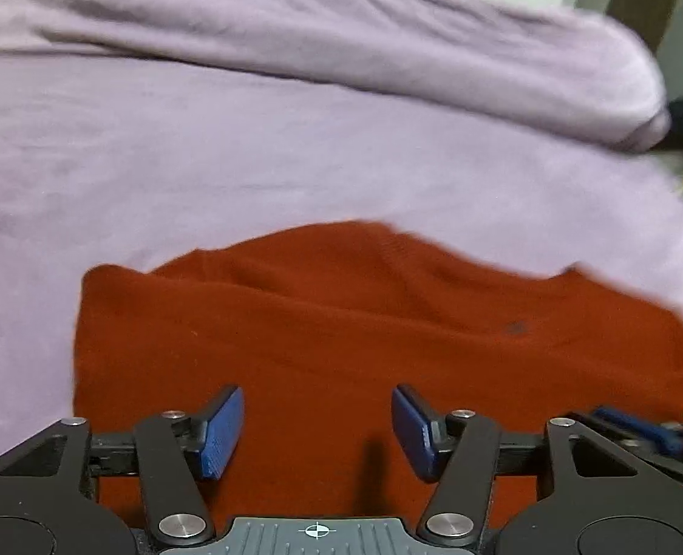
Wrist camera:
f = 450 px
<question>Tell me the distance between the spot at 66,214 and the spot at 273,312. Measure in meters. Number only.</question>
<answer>0.177</answer>
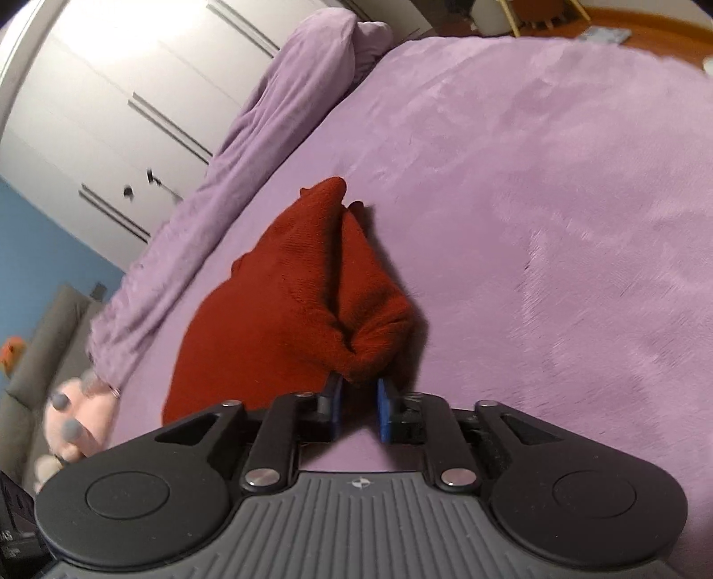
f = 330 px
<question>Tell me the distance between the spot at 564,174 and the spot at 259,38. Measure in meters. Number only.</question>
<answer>2.070</answer>
